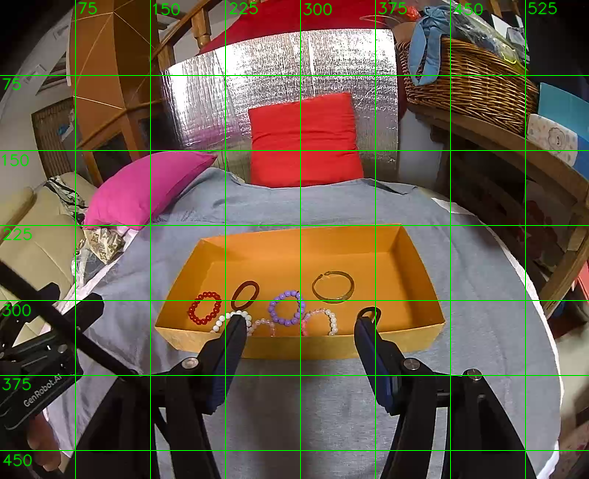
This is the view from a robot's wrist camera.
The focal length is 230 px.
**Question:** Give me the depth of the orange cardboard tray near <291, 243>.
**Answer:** About 390 mm from the camera.

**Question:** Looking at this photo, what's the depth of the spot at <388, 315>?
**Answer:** I'd estimate 291 mm.

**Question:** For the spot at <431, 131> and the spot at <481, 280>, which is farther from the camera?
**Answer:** The spot at <431, 131>, by depth.

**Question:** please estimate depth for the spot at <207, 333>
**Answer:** It's 239 mm away.

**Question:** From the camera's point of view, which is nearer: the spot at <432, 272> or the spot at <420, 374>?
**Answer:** It looks like the spot at <420, 374> is nearer.

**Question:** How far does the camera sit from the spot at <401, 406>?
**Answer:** Depth: 61 mm.

